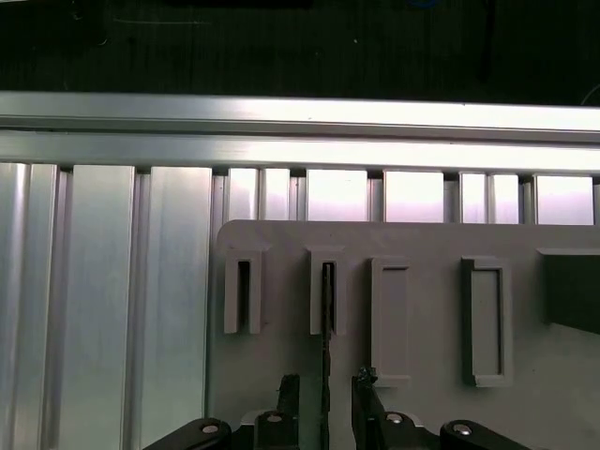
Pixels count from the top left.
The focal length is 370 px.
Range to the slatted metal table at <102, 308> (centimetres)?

18.2 cm.

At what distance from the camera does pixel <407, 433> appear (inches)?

4.2 in.

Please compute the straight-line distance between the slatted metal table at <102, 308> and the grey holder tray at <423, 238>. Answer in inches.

6.4 in.

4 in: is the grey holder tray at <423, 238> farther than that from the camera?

Yes.

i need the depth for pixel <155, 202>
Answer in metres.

0.187 m.

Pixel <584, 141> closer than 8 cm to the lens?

No.

